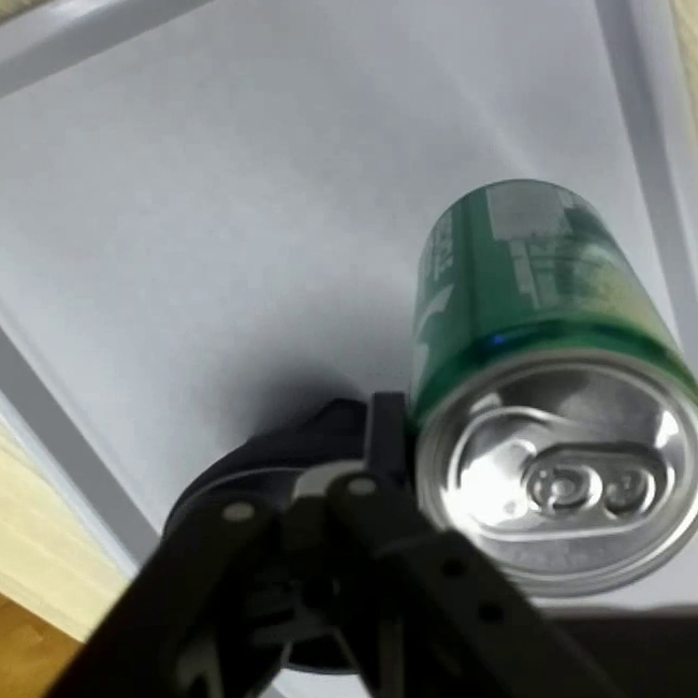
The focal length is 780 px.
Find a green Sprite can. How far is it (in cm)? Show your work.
Location: (566, 442)
Opposite edges: (416, 464), (663, 323)
Size in the image = sqrt((663 - 416)**2 + (464 - 323)**2) = 284 px
Actual size ~ 5.2 cm
Depth = focal length * actual size / size in the image = 780 * 5.2 / 284 = 14.3 cm
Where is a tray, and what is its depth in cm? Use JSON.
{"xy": [150, 179], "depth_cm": 29.3}
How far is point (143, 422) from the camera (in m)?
0.360
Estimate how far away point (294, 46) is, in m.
0.261
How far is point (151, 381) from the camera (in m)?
0.346
